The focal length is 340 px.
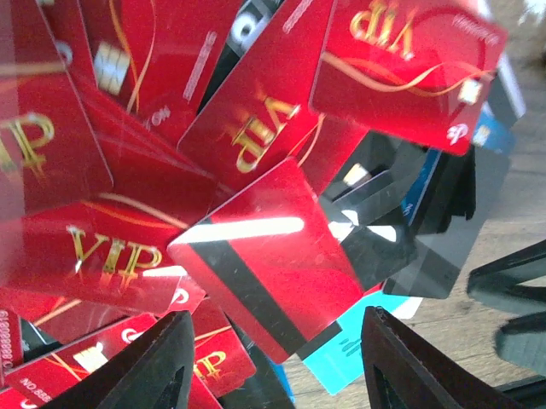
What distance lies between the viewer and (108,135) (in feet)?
0.315

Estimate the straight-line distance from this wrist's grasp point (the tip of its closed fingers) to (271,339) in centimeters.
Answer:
5.8

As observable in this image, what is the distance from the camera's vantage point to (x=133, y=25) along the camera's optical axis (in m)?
0.091

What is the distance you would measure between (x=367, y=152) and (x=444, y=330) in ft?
0.489

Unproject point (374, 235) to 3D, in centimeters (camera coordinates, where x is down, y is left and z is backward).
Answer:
(1.3, -4.5, -15.1)

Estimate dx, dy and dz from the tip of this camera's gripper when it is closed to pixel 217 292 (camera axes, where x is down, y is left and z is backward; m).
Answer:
(-0.002, 0.023, -0.032)

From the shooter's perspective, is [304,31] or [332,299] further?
[332,299]

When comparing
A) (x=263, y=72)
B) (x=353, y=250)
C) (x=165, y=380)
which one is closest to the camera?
(x=165, y=380)

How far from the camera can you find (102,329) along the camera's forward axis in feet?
0.393

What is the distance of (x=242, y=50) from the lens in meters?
0.103

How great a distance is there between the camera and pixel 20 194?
0.093 meters

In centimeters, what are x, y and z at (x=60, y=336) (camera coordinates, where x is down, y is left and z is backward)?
(4.6, 7.7, -11.7)

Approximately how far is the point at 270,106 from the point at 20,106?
7.0cm

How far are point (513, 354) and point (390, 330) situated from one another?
76mm

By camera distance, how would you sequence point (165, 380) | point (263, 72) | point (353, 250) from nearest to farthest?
1. point (165, 380)
2. point (263, 72)
3. point (353, 250)

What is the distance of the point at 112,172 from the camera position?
10.0 centimetres

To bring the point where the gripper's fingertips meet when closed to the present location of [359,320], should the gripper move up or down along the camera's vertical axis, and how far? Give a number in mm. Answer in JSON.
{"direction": "down", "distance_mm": 25}

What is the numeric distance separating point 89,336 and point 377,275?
0.125 metres

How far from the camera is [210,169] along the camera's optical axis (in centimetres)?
11.0

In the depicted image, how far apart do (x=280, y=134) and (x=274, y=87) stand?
15 millimetres

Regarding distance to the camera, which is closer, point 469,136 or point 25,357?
point 25,357

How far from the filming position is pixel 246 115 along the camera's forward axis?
4.28 inches

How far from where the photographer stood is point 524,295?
0.142 m

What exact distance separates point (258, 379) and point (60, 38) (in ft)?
0.515

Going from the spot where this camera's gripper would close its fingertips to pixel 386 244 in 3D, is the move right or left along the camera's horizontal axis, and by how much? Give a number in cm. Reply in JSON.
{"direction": "right", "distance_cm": 5.1}

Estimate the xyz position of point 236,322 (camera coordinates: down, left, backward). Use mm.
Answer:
(47, 16, -137)

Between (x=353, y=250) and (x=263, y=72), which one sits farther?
(x=353, y=250)
